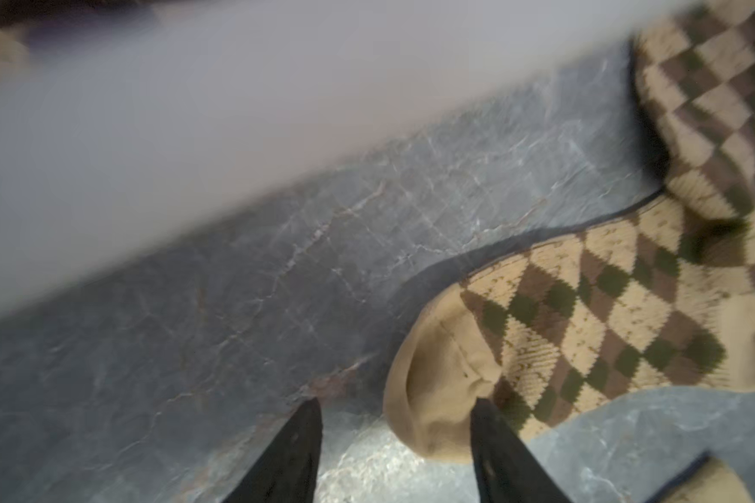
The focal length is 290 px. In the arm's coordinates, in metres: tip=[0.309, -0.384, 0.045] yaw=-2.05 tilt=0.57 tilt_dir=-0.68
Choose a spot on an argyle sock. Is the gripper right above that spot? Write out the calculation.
Argyle sock: pixel (656, 299)
Where the gripper would land: (384, 396)
Offset right in the picture ≈ 0.123 m
Offset up in the picture ≈ 0.034 m
Picture right, in the arm's axes = (cos(yaw), sin(yaw)) = (cos(-2.05), sin(-2.05)) = (-0.461, -0.887)
Picture up, in the arm's axes = (-sin(yaw), cos(yaw)) = (0.887, -0.461)
Move = offset right · picture right + offset up · picture up = 0.123 · (-0.461, -0.887) + 0.034 · (0.887, -0.461) = (-0.027, -0.125) m
Goal = tip + move = (0.309, -0.384) + (-0.027, -0.125) = (0.282, -0.509) m
Distance to move = √((-0.027)² + (-0.125)²) = 0.128 m
Lined up (within 0.02 m)? 0.128 ≥ 0.02, so no
